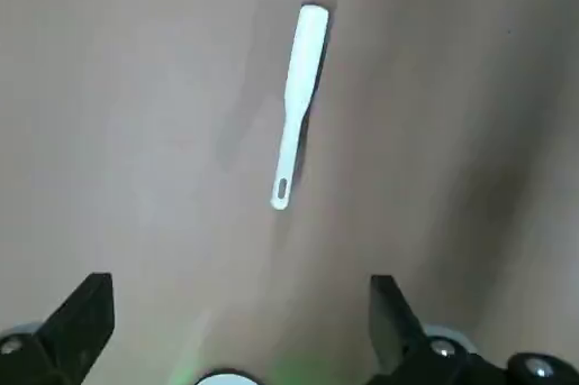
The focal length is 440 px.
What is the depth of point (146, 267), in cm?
70.1
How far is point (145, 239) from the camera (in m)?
0.692
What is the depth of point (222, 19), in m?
0.623
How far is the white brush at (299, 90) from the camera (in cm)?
58.5
